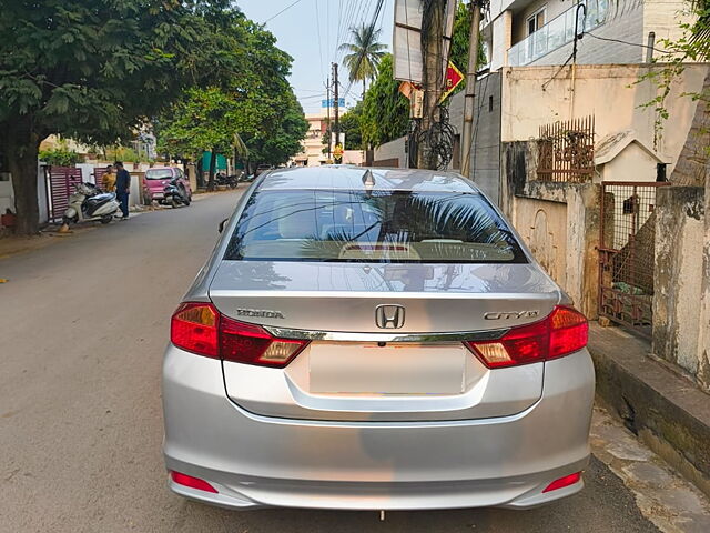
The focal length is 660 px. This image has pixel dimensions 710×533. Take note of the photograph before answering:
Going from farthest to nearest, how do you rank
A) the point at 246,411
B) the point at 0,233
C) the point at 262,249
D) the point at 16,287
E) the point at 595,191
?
the point at 0,233
the point at 16,287
the point at 595,191
the point at 262,249
the point at 246,411

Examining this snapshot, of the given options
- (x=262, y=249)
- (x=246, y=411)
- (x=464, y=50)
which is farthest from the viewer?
(x=464, y=50)

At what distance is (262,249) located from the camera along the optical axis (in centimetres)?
316

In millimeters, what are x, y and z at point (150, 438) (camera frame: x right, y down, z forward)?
(-1232, 1032, 3979)

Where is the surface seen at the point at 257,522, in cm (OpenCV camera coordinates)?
(-44, 117, 302)

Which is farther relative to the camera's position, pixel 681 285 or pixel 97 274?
pixel 97 274

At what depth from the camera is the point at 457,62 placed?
2447cm

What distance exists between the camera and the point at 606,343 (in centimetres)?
492

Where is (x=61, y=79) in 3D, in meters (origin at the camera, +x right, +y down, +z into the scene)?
(-5.72, -3.64, 12.88)

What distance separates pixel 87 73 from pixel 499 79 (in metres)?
7.23

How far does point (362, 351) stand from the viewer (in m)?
2.46

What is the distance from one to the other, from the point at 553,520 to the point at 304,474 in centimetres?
134

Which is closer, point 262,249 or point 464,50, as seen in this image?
point 262,249

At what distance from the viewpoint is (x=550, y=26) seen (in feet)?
56.4

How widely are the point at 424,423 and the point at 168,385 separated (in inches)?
40.1

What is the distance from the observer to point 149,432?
4.05 metres

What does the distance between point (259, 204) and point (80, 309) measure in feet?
16.0

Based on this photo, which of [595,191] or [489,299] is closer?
[489,299]

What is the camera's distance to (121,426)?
163 inches

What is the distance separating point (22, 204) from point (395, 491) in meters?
14.7

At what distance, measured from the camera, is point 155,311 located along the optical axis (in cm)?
746

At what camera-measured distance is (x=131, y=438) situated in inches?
157

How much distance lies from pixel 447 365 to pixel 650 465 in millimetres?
1885
